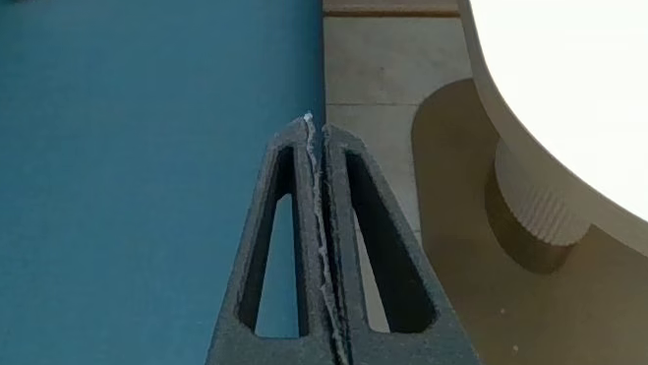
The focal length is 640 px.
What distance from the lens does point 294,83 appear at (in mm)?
744

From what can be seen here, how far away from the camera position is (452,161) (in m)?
1.251

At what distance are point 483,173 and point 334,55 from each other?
1.453 feet

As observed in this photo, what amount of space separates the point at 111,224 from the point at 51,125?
0.535 ft

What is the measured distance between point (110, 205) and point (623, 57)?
17.87 inches

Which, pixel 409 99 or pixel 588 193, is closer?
pixel 588 193

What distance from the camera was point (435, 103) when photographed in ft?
4.446

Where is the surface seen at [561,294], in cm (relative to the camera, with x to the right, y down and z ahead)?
(37.8, 17.9, 108.4)

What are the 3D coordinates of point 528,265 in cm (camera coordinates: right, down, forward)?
(33.0, 13.4, 109.7)

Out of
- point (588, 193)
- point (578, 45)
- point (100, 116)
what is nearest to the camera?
point (588, 193)

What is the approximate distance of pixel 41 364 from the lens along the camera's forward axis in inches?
19.90

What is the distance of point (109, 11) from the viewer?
2.679 feet

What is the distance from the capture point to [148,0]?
2.742 feet

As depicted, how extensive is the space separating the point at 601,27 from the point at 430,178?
0.838 metres

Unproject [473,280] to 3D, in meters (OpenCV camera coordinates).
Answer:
(0.241, 0.160, 1.091)

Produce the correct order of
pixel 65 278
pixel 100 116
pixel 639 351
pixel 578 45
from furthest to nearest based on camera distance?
1. pixel 639 351
2. pixel 100 116
3. pixel 65 278
4. pixel 578 45

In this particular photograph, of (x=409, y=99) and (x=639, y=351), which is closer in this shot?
(x=639, y=351)

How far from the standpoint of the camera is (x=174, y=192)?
628 mm

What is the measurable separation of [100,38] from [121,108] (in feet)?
0.444

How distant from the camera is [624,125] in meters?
0.339

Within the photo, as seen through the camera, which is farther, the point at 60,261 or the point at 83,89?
the point at 83,89

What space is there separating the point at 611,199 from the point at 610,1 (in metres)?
0.161

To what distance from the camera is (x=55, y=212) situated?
0.605 m
